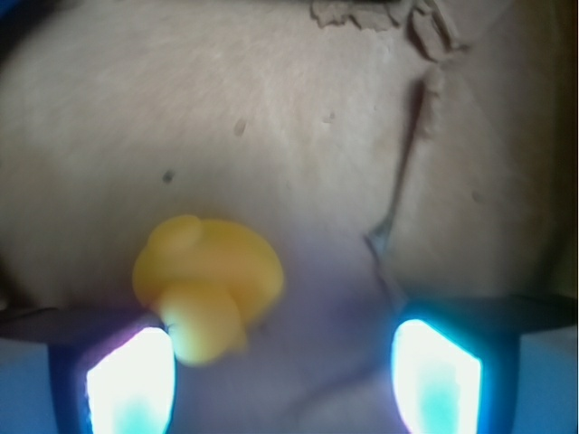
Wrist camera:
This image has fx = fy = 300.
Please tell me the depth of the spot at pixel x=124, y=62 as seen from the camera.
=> 0.063 m
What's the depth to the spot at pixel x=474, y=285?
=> 0.089 m
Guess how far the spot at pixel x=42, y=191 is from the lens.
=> 0.065 m
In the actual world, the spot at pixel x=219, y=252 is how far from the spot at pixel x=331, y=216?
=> 0.030 m
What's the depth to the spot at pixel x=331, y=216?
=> 0.078 m
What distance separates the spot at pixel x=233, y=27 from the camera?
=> 0.065 m
